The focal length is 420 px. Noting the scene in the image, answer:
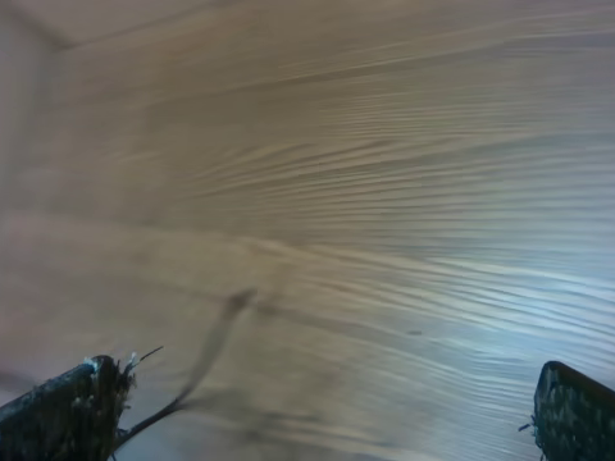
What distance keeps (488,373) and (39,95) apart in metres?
1.038

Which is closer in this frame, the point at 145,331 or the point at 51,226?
the point at 145,331

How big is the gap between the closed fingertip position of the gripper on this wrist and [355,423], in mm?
315

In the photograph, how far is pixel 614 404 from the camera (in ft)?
0.221

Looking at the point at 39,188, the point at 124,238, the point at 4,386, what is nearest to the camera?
the point at 124,238

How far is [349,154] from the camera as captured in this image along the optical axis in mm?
455

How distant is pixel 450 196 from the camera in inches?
14.96

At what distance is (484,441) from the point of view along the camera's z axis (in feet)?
1.030

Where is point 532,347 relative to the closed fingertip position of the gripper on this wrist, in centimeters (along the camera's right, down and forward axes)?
(16.9, 5.7, 21.7)

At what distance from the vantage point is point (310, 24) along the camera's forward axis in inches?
21.38

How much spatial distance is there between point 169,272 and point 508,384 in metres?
0.426

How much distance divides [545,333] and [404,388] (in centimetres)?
12.5

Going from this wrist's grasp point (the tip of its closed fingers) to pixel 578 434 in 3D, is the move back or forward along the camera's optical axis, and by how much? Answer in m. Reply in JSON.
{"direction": "back", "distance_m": 0.019}

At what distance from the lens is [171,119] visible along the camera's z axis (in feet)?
2.154

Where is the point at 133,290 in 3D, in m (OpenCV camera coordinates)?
(-0.240, 0.083, 0.595)

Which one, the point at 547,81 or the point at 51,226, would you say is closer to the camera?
the point at 547,81

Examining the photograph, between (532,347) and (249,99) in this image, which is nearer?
(532,347)

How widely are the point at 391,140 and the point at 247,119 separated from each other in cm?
21.8

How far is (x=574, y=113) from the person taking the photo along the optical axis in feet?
1.108

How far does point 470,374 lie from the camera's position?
1.089ft

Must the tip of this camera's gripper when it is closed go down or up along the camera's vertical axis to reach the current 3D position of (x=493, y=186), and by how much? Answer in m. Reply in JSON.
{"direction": "up", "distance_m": 0.074}

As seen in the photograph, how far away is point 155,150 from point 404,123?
0.404m

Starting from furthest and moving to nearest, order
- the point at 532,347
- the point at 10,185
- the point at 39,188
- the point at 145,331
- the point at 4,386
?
the point at 10,185
the point at 39,188
the point at 4,386
the point at 145,331
the point at 532,347

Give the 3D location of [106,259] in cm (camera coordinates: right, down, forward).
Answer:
(-30.2, 4.4, 65.0)

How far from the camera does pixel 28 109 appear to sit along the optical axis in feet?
3.049

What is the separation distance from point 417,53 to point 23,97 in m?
0.869

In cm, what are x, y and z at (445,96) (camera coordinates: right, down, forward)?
(13.9, -13.5, 40.9)
